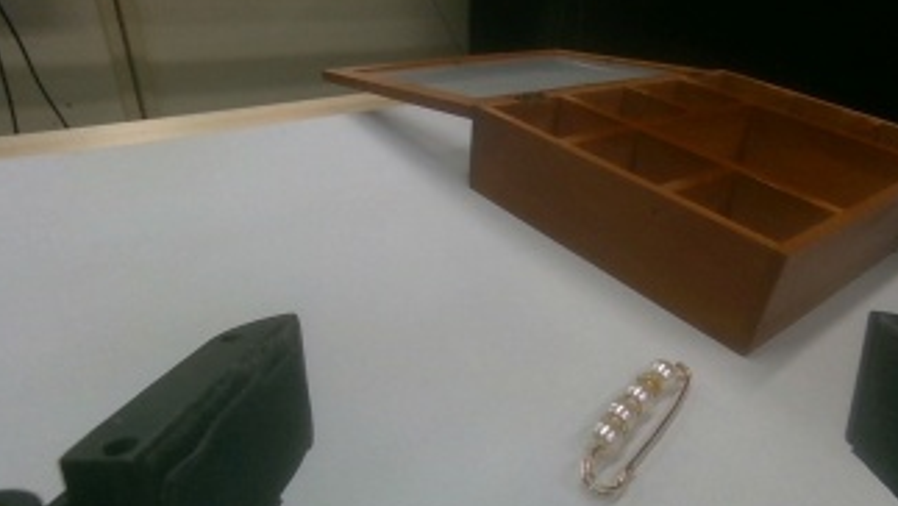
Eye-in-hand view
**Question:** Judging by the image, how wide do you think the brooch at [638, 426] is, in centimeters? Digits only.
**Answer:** 2.0

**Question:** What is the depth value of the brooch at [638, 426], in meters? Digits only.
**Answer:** 0.219

